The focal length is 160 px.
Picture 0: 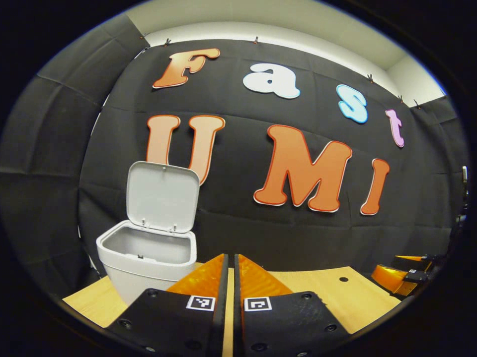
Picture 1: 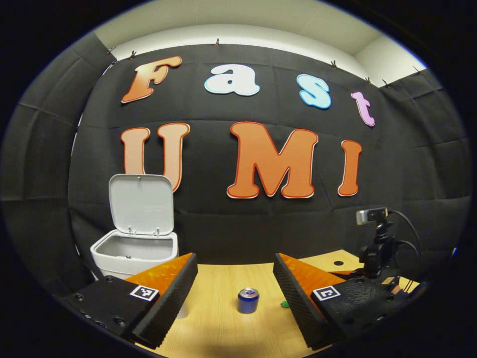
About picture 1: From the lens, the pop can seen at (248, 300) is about 334 millimeters away.
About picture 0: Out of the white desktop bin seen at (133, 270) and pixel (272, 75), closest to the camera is the white desktop bin seen at (133, 270).
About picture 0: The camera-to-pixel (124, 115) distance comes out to 544 millimeters.
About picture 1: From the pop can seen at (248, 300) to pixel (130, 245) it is 435 millimeters.
